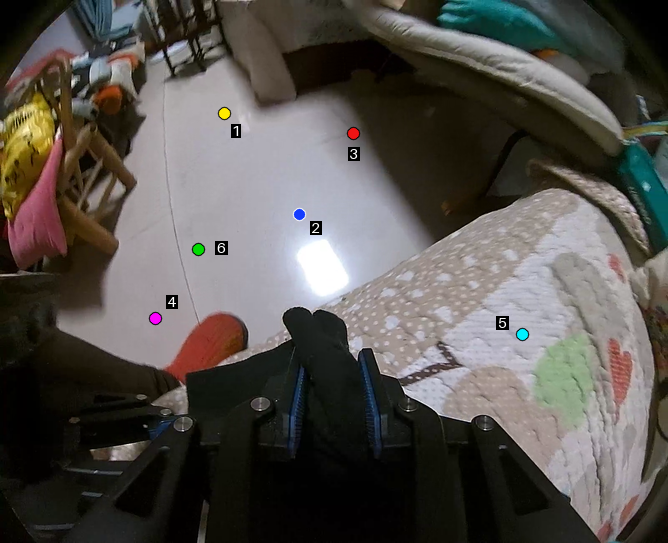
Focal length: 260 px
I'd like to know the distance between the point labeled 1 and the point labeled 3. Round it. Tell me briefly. ~50 cm
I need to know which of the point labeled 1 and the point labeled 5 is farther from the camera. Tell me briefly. The point labeled 1 is deeper.
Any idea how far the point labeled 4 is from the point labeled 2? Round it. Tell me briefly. Around 44 cm.
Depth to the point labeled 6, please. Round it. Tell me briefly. That's 57 cm.
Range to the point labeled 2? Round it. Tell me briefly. About 59 cm.
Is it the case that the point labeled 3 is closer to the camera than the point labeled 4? nope
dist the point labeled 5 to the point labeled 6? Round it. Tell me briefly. Straight line: 64 cm.
